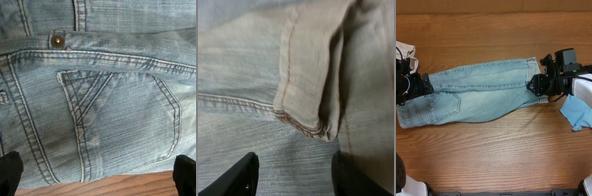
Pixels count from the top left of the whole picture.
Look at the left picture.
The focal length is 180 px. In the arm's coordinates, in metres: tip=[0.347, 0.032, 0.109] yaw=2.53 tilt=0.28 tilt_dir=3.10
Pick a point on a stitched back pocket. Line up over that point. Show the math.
Stitched back pocket: pixel (120, 120)
Spot straight below the gripper: (77, 107)
Gap right in the image ≈ 0.044 m
Gap up in the image ≈ -0.016 m
Image right, in the arm's axes = (cos(yaw), sin(yaw)) = (cos(2.53), sin(2.53)) = (-0.819, 0.574)
Image up, in the arm's axes = (-sin(yaw), cos(yaw)) = (-0.574, -0.819)
Move = gap right × image right + gap up × image up = 0.044 × (-0.819, 0.574) + (-0.016) × (-0.574, -0.819) = (-0.027, 0.038) m
New position = tip + move = (0.347, 0.032) + (-0.027, 0.038) = (0.320, 0.070) m
Distance to move = √((-0.027)² + 0.038²) = 0.047 m
Lined up before the move (within 0.02 m)? 0.047 ≥ 0.02, so no
